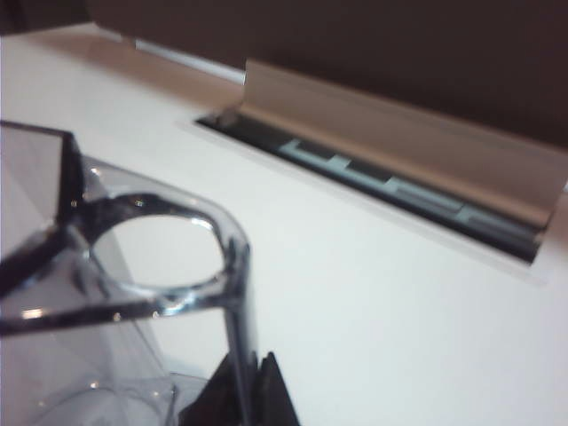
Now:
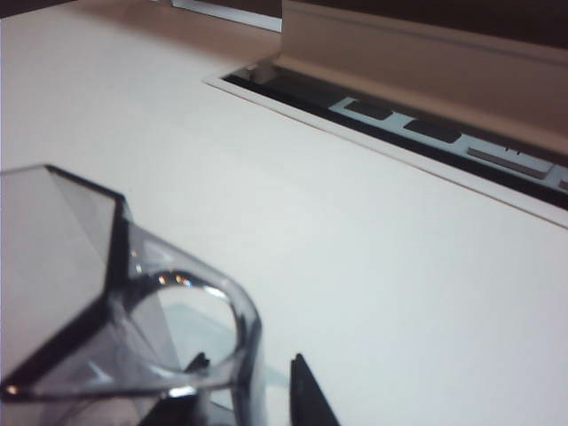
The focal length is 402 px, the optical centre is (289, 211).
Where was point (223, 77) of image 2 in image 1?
[192, 119]
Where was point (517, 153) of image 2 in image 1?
[433, 193]
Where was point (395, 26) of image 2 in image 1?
[340, 89]
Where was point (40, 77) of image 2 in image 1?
[13, 109]
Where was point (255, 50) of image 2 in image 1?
[219, 96]
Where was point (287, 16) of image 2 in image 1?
[250, 74]
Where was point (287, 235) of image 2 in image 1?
[260, 254]
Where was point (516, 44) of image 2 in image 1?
[432, 111]
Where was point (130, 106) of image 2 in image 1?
[108, 141]
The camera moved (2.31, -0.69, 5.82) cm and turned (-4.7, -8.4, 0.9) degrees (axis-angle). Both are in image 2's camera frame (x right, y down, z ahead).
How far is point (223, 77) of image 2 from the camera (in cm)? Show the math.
Same point in image 1: (192, 119)
Lens distortion: small
Corrected for the turn = (192, 119) rotated by (4.7, 8.4, -0.9) degrees = (250, 87)
Shift in x = 250 - 223 = 27 px
Pixels from centre = 250 - 289 = -39 px
Depth = (focal length * move right - pixels from centre * move ahead) / shift = (402 * 2.31 - (-39) * 5.82) / 27 = (928.62 - (-226.98)) / 27 = 1155.6 / 27 = 42.8 cm
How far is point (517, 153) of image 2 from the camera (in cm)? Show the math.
Same point in image 1: (433, 193)
Lens distortion: small
Corrected for the turn = (433, 193) rotated by (4.7, 8.4, -0.9) degrees = (505, 154)
Shift in x = 505 - 517 = -12 px
Pixels from centre = 505 - 289 = 216 px
Depth = (focal length * move right - pixels from centre * move ahead) / shift = (402 * 2.31 - 216 * 5.82) / (-12) = (928.62 - 1257.12) / (-12) = -328.5 / (-12) = 27.4 cm
